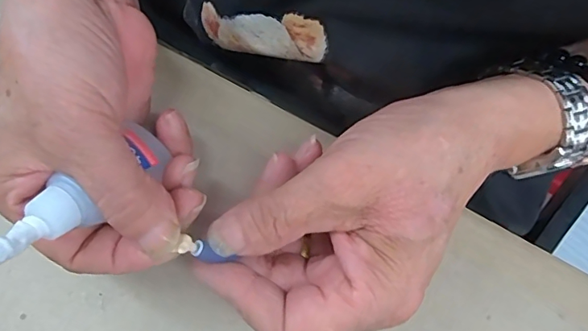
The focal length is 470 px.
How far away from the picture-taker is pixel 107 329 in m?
0.215

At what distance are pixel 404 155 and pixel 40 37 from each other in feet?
0.434

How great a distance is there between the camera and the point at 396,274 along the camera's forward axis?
16.4 cm

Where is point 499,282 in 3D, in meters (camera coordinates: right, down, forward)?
(0.098, 0.057, 0.236)

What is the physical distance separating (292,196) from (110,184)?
65 millimetres

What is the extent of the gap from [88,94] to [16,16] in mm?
37

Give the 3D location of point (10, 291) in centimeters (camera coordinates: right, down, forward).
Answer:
(-13.6, 6.0, 21.6)

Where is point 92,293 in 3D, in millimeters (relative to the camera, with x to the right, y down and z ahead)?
(-97, 61, 218)

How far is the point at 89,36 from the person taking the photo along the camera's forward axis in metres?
0.165

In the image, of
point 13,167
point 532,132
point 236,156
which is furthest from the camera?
point 236,156

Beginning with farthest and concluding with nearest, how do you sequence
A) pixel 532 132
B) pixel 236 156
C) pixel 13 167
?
pixel 236 156
pixel 532 132
pixel 13 167

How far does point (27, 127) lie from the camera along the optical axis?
159mm

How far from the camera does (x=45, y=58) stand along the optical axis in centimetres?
15.7

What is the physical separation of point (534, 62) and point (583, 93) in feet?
0.083

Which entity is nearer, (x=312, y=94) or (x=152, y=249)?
(x=152, y=249)

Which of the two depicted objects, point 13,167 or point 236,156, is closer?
point 13,167

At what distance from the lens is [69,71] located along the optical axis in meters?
0.159

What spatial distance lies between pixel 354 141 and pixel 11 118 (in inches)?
4.85

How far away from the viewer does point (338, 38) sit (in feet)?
0.673

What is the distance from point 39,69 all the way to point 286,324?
0.407 ft

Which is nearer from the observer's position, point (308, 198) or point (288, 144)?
point (308, 198)

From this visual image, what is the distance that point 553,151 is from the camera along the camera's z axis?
0.654ft

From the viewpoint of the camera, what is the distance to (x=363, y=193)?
0.166m
